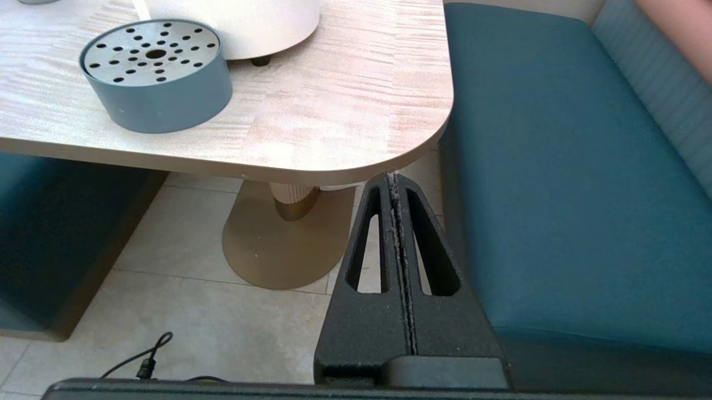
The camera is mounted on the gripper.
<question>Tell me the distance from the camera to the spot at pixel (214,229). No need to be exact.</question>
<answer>Roughly 110 cm.</answer>
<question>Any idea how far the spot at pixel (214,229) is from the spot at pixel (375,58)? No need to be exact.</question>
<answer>The distance is about 85 cm.</answer>
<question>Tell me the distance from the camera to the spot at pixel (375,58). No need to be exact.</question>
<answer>43 cm, roughly.</answer>
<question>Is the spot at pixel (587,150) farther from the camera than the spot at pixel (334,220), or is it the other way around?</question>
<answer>The more distant is the spot at pixel (334,220).</answer>
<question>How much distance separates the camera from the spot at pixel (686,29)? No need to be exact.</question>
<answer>78 cm from the camera.</answer>
